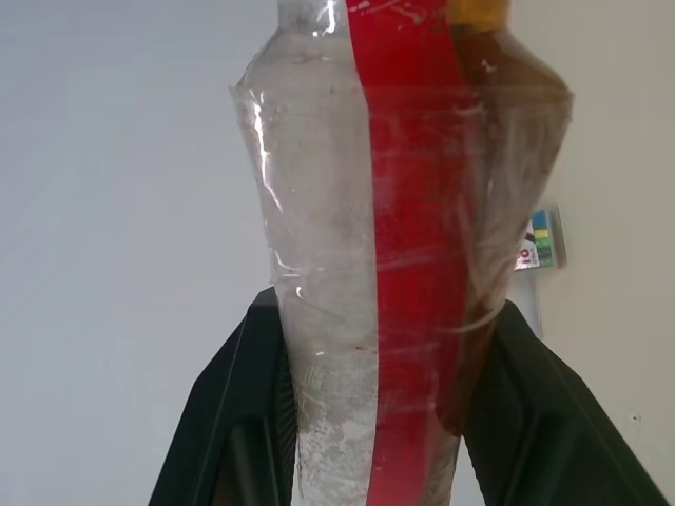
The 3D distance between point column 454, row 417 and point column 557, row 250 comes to 17 inches.
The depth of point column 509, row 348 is 3 inches.
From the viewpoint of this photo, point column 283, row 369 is 3 inches away.
